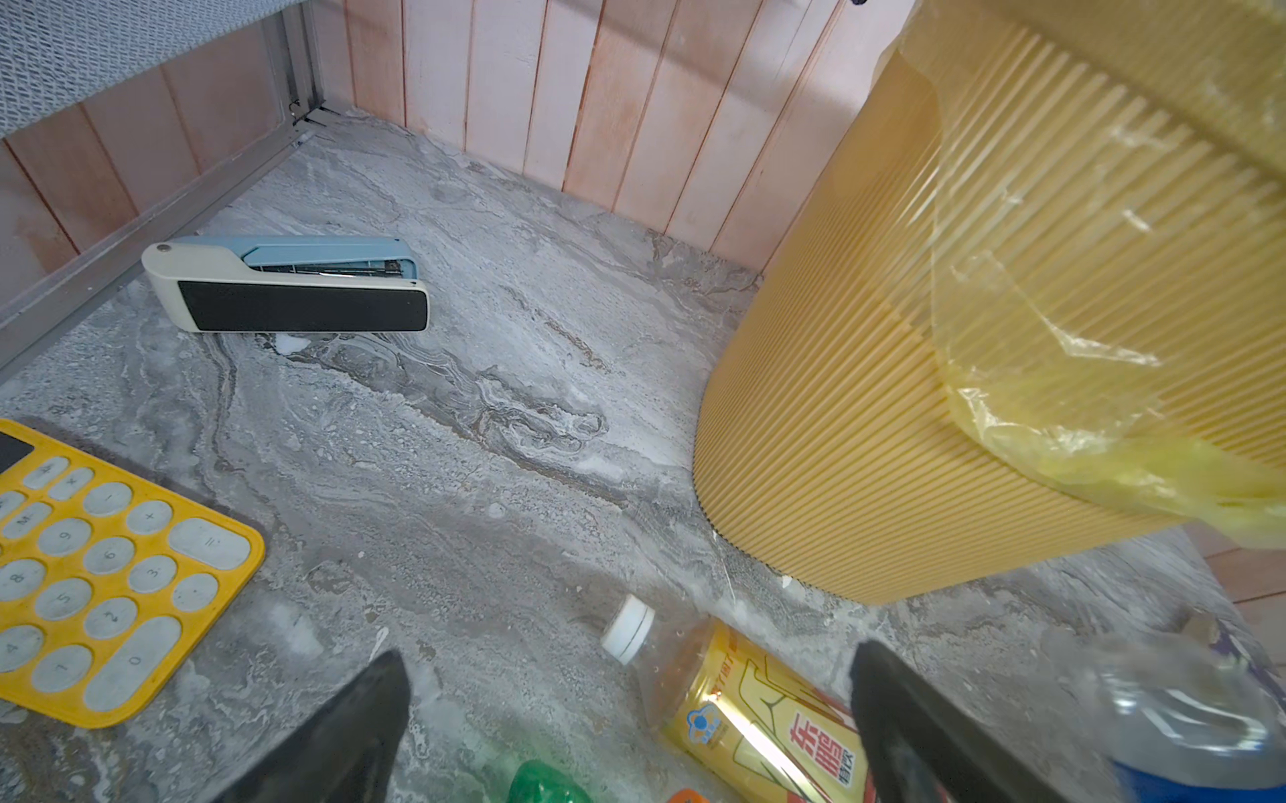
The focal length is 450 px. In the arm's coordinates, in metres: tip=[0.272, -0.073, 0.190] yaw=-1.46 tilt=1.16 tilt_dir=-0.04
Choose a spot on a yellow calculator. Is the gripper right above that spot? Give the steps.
Yellow calculator: pixel (127, 564)
Spot straight below the gripper: (511, 749)
Gap right in the picture ~ -0.187 m
Gap up in the picture ~ 0.063 m
Picture right, in the arm's axes = (cos(yaw), sin(yaw)) = (cos(-1.46), sin(-1.46)) = (0.111, -0.994)
Picture up, in the arm's axes = (-sin(yaw), cos(yaw)) = (0.994, 0.111)
Move = gap right * picture right + gap up * picture up = -0.187 * (0.111, -0.994) + 0.063 * (0.994, 0.111) = (0.042, 0.193) m
Goal = tip + move = (0.272, -0.073) + (0.042, 0.193) = (0.314, 0.120) m
Distance to move = sqrt(0.042**2 + 0.193**2) = 0.198 m
Lined up (within 0.02 m)? 0.198 >= 0.02, so no
